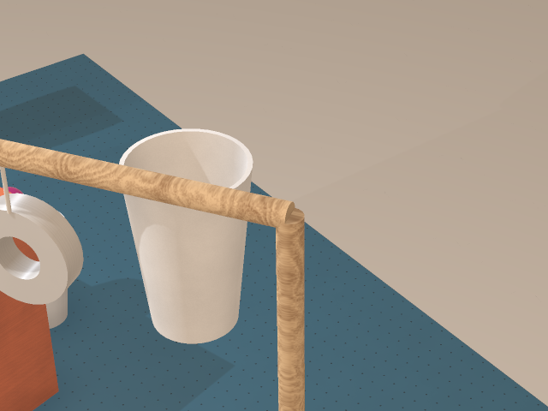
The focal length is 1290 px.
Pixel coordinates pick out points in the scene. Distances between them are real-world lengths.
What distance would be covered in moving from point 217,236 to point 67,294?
0.604 m

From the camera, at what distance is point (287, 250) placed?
69.6cm

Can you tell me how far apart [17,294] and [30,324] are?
0.366 m

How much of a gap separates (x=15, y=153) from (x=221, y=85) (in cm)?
225.3

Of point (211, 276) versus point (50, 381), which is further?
point (50, 381)

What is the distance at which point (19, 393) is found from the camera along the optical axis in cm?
119.1

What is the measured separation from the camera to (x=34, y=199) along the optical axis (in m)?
0.782

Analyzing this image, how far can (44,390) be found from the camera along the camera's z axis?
3.999 feet

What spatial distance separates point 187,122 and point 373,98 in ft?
1.399

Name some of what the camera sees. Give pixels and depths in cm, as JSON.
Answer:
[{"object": "cup", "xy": [188, 239], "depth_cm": 73.6}]

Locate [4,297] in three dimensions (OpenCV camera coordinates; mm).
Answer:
(-235, 80, 1127)

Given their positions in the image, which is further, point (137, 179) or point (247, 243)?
point (247, 243)

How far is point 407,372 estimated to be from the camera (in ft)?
4.106

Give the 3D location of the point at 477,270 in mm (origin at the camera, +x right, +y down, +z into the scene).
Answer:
(378, 120, 2397)

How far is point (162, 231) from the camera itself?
73.6 centimetres

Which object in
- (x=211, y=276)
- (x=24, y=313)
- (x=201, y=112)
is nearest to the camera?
(x=211, y=276)

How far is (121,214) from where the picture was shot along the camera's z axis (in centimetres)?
147.5

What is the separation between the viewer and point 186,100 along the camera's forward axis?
9.581 ft
